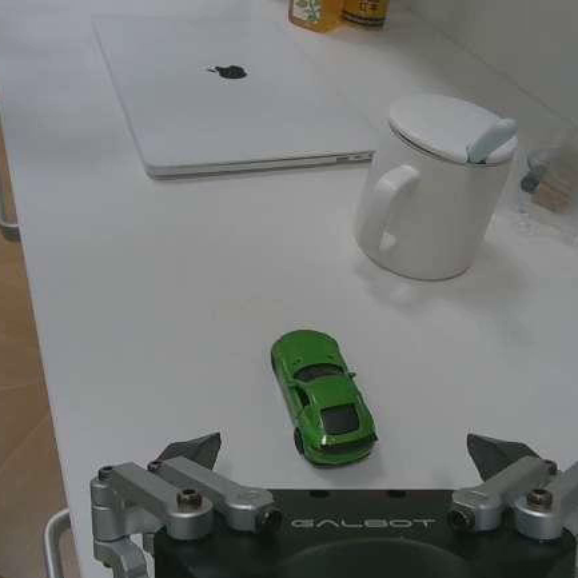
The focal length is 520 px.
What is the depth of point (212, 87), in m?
0.486
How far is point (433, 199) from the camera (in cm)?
31.9
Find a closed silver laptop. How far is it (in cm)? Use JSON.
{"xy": [238, 94], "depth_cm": 48.5}
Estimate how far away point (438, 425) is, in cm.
28.6
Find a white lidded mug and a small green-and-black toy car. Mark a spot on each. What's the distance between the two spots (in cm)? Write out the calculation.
White lidded mug: at (434, 188), depth ≈ 31.4 cm
Small green-and-black toy car: at (322, 397), depth ≈ 25.6 cm
Difference across the image ≈ 13.5 cm
Depth difference = 31.4 − 25.6 = 5.8 cm
Straight-line distance = √(difference across the image² + depth difference²) = √(13.5² + 5.8²) = 14.7 cm
